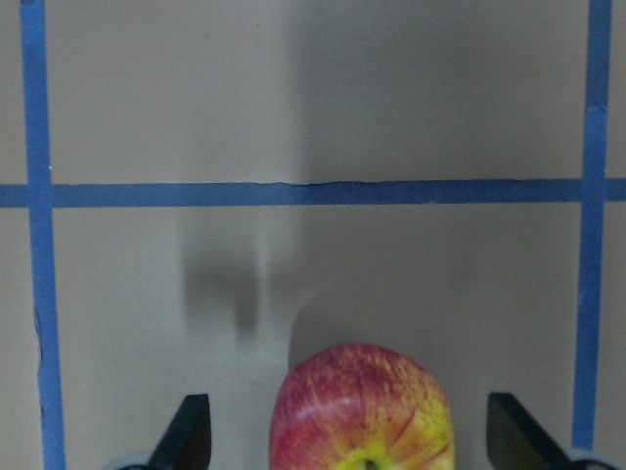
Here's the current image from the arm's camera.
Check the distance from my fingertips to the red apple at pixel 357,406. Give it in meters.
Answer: 0.018
